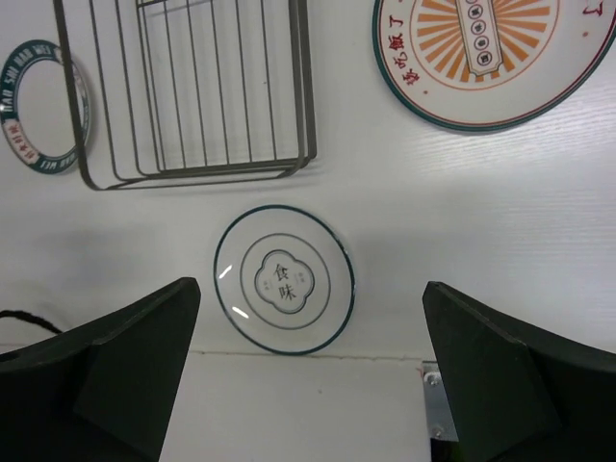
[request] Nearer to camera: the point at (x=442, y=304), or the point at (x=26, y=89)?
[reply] point at (x=442, y=304)
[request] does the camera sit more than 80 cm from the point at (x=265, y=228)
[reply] No.
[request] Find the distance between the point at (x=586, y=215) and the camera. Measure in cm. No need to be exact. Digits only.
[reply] 34
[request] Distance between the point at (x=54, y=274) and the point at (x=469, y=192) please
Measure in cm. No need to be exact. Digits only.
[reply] 62
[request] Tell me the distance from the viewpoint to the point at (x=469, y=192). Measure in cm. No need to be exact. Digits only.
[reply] 37
